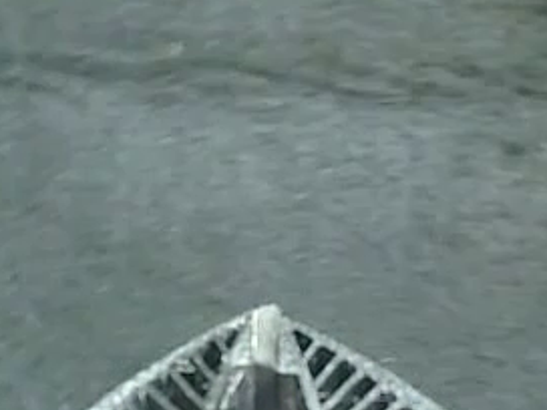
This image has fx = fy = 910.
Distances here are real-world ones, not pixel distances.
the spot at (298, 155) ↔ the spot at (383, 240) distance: 2.3 centimetres
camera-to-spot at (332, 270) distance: 16.2 centimetres
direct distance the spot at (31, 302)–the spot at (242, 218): 3.9 centimetres
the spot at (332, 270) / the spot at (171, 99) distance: 4.5 centimetres
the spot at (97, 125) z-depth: 17.3 centimetres
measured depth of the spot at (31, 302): 16.1 centimetres
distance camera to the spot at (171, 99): 17.5 centimetres
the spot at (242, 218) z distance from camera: 16.6 centimetres
